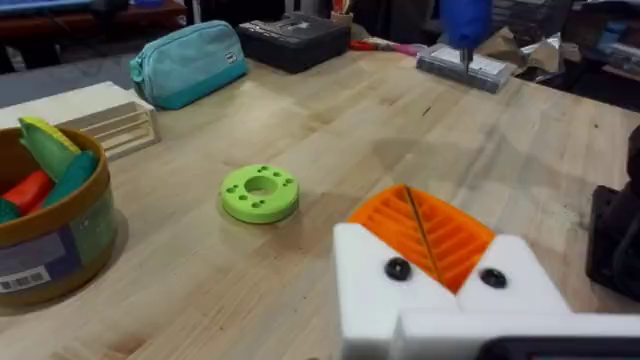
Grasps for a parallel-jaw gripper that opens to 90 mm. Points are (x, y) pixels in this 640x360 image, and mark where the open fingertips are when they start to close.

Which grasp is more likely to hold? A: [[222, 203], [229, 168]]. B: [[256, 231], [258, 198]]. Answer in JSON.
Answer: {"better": "B", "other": "finger_hits_object"}

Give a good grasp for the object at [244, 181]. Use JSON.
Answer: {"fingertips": [[221, 228], [260, 193]]}

